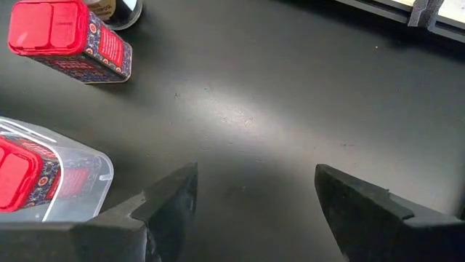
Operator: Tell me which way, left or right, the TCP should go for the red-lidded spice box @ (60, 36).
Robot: left
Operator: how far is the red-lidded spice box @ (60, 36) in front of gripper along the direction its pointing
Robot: roughly 112 millimeters
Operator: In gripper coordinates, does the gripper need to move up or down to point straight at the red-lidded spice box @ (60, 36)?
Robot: up
